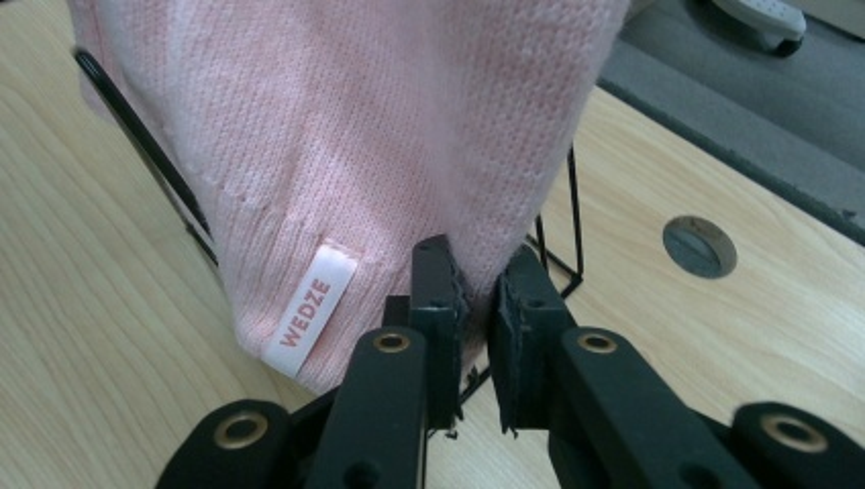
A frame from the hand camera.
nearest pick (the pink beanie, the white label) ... The pink beanie.
